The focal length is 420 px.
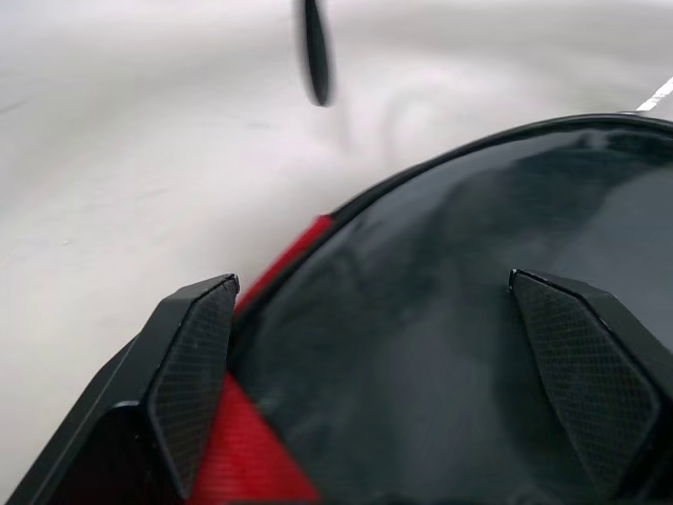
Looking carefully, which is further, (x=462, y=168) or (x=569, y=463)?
(x=462, y=168)

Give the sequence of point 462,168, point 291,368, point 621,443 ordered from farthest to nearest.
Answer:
point 462,168
point 291,368
point 621,443

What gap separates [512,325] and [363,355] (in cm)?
3.6

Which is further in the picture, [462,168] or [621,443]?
[462,168]

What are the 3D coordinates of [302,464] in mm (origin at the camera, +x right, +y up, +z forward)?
(-6, -39, 77)

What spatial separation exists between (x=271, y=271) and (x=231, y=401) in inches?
1.32

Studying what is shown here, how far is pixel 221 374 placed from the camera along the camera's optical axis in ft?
0.27

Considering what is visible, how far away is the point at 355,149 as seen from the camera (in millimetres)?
160

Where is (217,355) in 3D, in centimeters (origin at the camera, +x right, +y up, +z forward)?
(-2.2, -2.0, 8.1)

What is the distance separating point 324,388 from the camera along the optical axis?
0.09 m

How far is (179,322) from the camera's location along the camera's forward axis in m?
0.07

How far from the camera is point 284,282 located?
10.2 centimetres

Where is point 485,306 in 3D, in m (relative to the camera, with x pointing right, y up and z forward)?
(0.037, -0.013, 0.101)

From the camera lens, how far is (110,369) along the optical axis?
63 millimetres

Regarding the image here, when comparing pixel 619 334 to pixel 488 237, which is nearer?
pixel 619 334

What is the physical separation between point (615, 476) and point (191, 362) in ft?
0.23

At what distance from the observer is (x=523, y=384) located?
0.293ft

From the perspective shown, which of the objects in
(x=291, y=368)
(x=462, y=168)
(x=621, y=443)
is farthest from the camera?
(x=462, y=168)

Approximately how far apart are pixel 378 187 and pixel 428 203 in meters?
0.01

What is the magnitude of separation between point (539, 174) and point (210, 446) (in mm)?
112

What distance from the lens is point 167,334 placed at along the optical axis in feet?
0.22

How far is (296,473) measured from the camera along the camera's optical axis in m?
0.07

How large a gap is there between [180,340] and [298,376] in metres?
0.03
